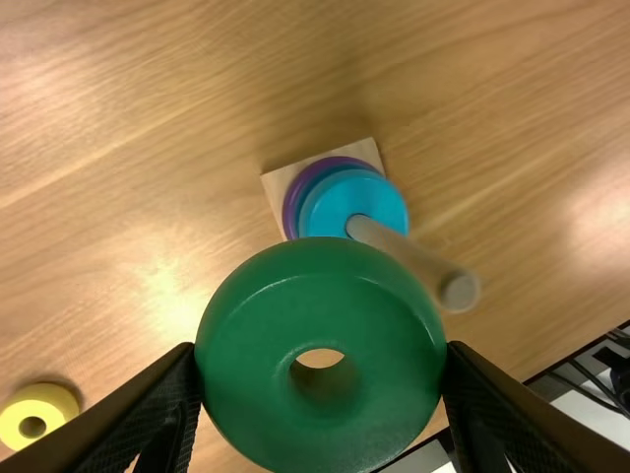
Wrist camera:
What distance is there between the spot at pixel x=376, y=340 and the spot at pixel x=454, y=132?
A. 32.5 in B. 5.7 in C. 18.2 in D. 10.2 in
D
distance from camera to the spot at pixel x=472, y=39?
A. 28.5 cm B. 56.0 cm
A
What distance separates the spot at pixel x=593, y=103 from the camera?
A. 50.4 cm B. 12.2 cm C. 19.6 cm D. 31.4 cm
D
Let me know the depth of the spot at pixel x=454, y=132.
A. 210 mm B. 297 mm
B
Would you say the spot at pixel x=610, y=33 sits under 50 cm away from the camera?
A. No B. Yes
B
